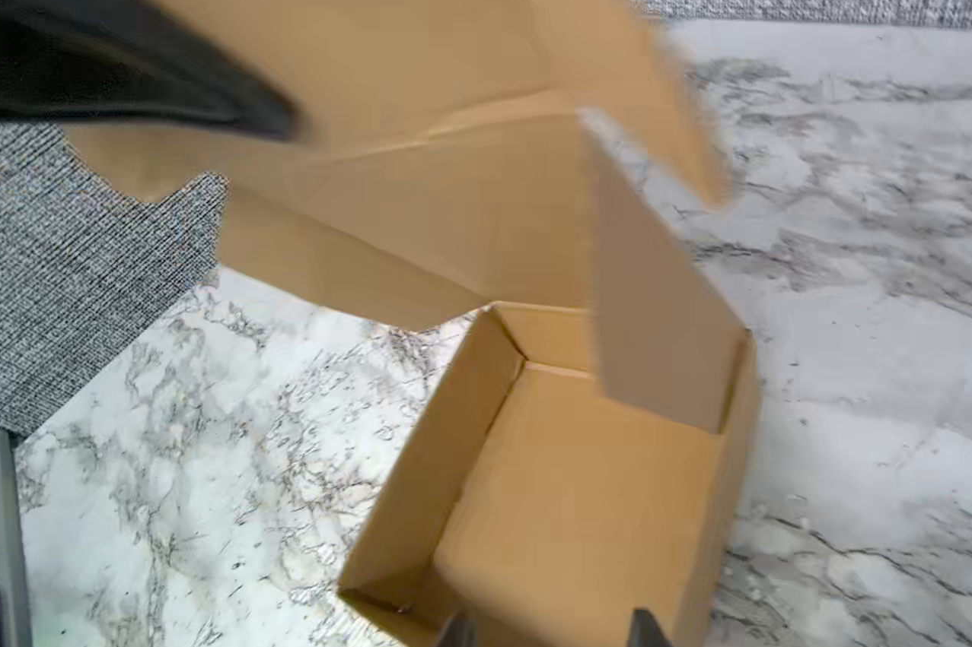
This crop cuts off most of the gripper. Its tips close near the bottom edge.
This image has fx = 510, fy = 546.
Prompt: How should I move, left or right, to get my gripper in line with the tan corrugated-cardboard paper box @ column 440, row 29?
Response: left

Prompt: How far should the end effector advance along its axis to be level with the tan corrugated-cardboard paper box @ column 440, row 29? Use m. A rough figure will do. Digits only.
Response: 0.03

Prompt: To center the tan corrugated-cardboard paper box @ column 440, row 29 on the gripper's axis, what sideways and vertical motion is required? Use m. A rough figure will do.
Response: 0.02 to the left and 0.09 up

